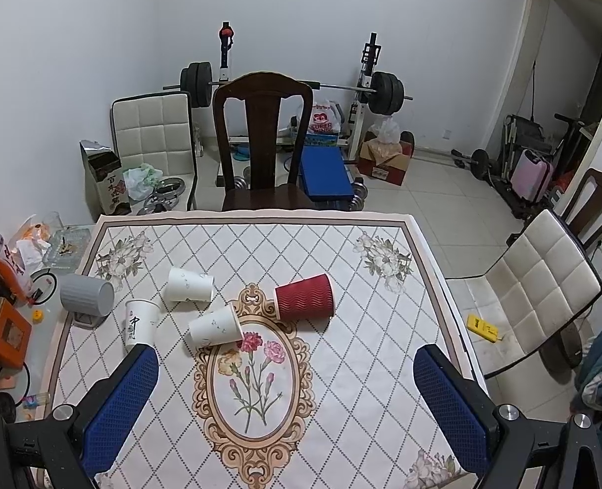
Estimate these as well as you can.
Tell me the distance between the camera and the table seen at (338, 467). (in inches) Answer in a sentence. The depth is 15.8 in.
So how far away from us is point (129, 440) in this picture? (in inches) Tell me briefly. 15.0 in from the camera.
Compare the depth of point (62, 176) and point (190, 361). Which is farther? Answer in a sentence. Point (62, 176) is the farther one.
